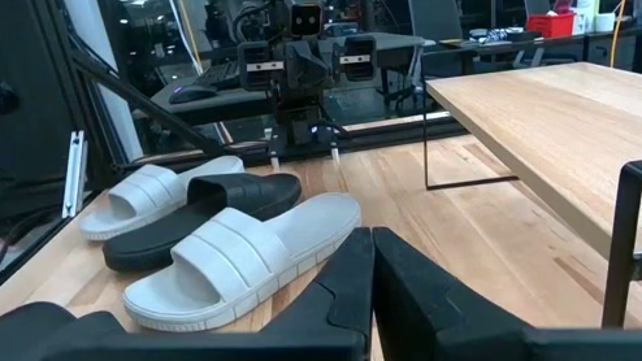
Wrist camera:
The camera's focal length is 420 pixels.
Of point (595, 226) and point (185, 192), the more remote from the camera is point (185, 192).
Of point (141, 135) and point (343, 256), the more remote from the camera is point (141, 135).
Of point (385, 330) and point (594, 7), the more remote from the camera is point (594, 7).
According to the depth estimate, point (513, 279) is 37.0 cm from the camera.
